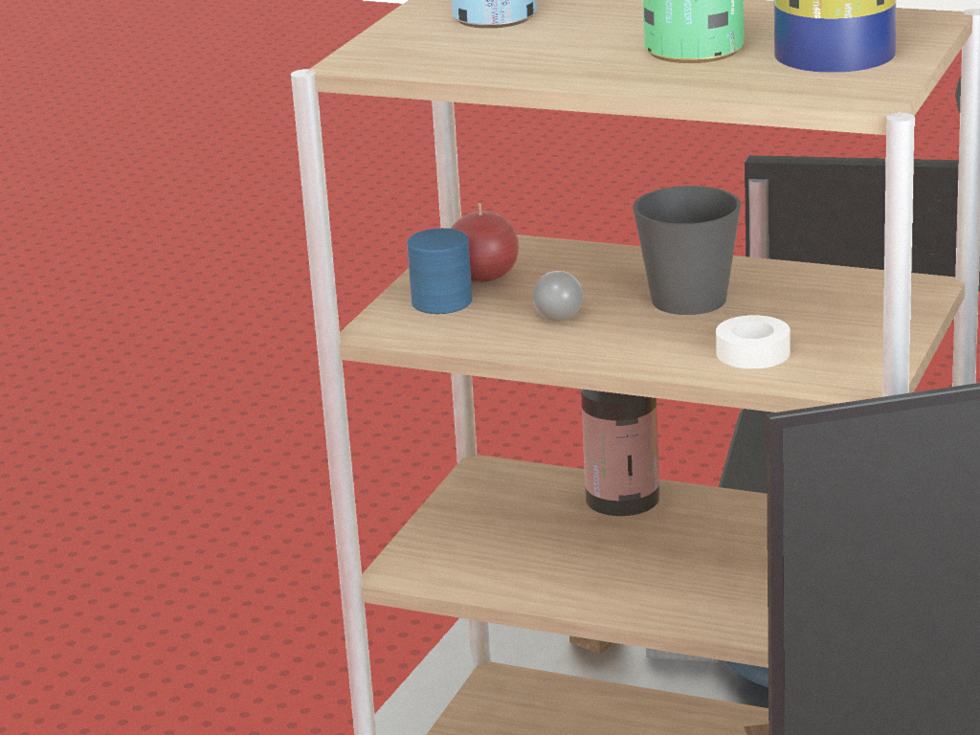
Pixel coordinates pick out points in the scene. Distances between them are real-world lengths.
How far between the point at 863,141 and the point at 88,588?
8.551 ft

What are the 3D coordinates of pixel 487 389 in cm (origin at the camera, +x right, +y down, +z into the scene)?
(-0.5, 4.3, 473.0)

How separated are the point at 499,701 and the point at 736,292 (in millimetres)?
501

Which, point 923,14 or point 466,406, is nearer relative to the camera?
point 923,14

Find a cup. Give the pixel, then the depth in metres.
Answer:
(687,246), 1.834 metres

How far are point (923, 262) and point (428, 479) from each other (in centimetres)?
128.1

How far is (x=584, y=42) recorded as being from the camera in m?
1.80

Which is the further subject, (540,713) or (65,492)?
(65,492)

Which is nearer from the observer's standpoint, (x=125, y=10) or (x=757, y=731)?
(x=757, y=731)

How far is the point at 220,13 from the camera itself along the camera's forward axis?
7250 millimetres

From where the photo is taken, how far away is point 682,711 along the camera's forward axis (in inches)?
84.83

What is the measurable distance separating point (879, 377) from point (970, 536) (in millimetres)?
147

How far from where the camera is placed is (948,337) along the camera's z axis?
4827 mm

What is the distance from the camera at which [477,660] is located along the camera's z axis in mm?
2244

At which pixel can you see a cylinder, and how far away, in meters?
(439, 271), 1.882 meters

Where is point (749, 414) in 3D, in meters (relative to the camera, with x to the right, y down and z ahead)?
(0.386, 0.070, 3.528)

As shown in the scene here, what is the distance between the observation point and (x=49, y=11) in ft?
24.23

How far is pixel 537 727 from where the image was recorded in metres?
2.14

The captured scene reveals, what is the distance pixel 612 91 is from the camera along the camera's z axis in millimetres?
1689
